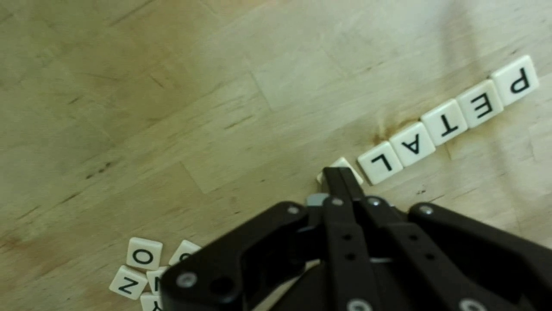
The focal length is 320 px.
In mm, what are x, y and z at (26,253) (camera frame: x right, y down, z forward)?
(-149, 58, 188)

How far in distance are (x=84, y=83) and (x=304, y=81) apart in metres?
0.11

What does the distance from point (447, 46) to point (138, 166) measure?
0.17 m

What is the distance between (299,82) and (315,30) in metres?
0.03

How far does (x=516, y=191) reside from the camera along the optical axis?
0.598ft

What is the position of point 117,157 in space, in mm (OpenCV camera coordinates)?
(-86, 1, 168)

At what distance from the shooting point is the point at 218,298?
0.09 m

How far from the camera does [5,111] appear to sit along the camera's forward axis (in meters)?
0.16

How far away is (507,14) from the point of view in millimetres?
147

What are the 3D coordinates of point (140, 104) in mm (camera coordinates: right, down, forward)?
(-69, -26, 158)

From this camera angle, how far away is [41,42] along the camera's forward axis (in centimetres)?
14.6

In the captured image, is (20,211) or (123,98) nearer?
(123,98)

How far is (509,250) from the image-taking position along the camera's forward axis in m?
0.10

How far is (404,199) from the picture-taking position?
0.596 feet

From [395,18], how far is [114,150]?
15.4 centimetres

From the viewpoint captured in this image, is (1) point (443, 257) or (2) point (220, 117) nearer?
(1) point (443, 257)

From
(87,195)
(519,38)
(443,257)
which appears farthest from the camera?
(87,195)

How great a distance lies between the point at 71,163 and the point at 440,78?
0.20 metres

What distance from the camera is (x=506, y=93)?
6.16 inches

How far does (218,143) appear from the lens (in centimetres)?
16.6

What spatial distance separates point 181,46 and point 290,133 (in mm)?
67

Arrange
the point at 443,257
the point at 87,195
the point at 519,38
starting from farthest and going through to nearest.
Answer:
the point at 87,195, the point at 519,38, the point at 443,257

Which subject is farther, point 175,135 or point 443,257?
point 175,135
